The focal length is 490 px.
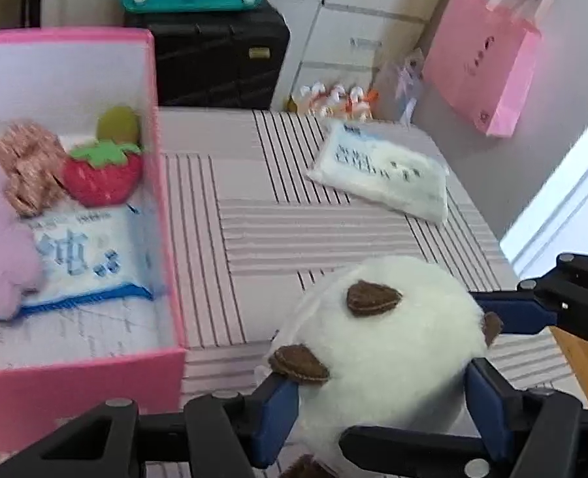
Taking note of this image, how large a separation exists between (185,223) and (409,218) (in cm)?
21.3

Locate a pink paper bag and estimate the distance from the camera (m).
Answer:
(482, 59), 0.992 m

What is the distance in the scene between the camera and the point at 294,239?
0.408 m

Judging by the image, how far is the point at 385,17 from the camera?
123.9 cm

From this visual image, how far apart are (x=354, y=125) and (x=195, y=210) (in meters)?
0.235

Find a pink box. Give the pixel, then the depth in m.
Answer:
(18, 398), 0.183 m

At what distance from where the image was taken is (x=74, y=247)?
12.78 inches

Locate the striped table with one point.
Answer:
(273, 222)

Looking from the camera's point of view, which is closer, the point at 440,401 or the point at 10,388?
the point at 440,401

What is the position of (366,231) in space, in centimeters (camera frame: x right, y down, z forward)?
(6.5, -0.7, 43.8)

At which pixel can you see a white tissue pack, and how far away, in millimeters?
[384, 170], 472 millimeters

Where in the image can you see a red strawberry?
[103,173]

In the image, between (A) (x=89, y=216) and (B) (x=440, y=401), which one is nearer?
(B) (x=440, y=401)

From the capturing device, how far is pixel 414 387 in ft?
0.453

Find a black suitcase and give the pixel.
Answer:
(221, 52)

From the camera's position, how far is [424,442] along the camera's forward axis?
12.8 centimetres

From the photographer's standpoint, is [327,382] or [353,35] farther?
[353,35]

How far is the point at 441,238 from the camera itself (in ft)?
1.509

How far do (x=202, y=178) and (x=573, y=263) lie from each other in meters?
0.321

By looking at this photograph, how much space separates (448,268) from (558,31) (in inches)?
29.61

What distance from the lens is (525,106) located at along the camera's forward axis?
960 mm

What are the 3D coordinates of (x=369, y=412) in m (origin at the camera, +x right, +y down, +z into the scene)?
(0.022, 0.052, 0.140)

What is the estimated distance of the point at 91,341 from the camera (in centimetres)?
29.6
